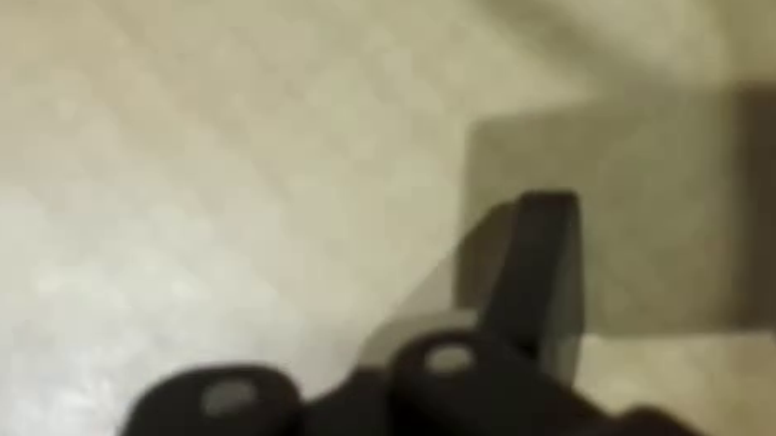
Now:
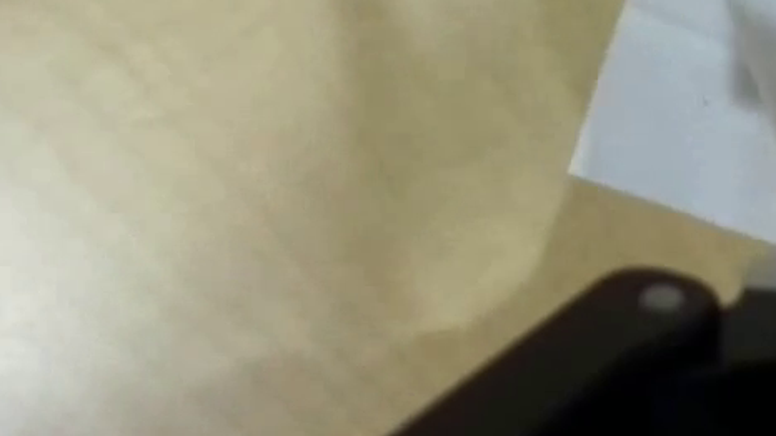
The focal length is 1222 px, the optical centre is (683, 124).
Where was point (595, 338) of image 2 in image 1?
on the gripper
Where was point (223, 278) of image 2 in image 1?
out of view
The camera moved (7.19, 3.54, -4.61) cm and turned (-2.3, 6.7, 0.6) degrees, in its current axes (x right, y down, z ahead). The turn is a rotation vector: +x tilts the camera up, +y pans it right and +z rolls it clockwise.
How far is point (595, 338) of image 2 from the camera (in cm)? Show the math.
In image 1: it moves with the camera, so can't triangulate
Depth by eye ~ 11.8 cm
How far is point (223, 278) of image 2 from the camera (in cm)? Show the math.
In image 1: out of view, so can't triangulate
Depth by eye ~ 21.8 cm
